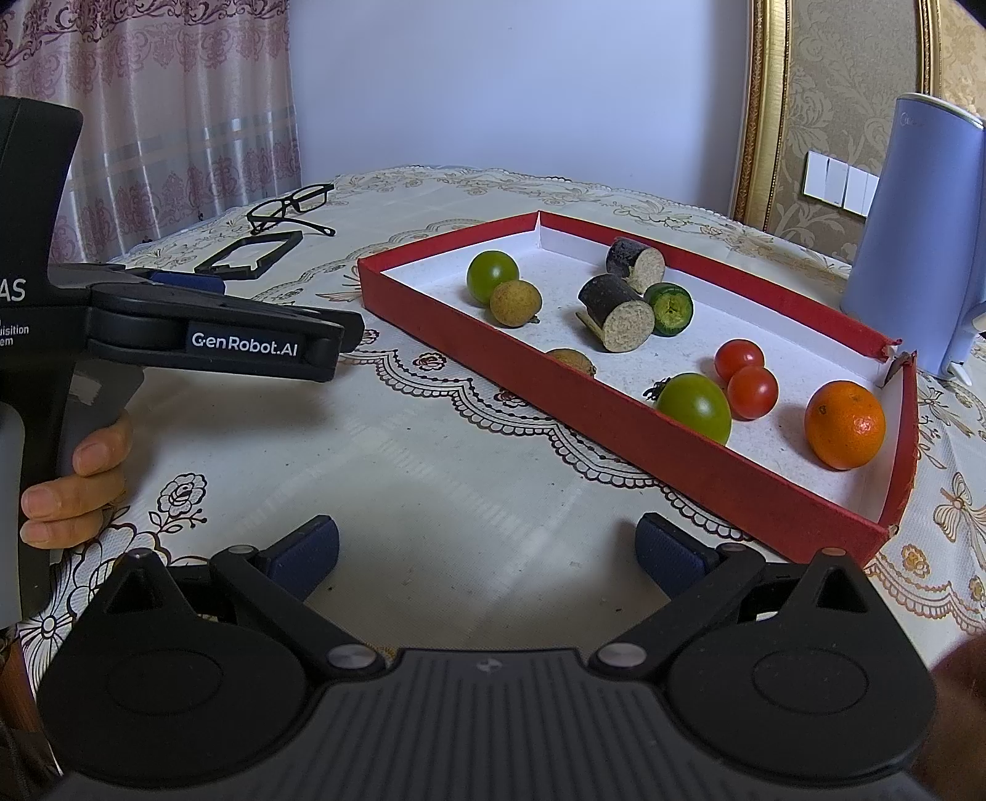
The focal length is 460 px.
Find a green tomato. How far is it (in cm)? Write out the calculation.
Pixel: (492, 276)
Edge pixels: (470, 293), (508, 255)
Apparent span = √((508 − 470)² + (293 − 255)²) = 54 px
Actual span ≈ 3.4 cm
Distance from the camera = focal length × actual span / apparent span = 460 × 3.4 / 54 = 29.0 cm
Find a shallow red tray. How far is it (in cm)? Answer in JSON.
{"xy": [647, 432], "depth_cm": 16.5}
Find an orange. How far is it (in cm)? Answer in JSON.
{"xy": [845, 424], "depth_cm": 16.0}
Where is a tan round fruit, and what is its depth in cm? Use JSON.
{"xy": [515, 302], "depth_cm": 25.8}
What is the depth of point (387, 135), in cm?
105.0
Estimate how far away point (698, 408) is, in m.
0.166
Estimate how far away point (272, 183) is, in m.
1.212
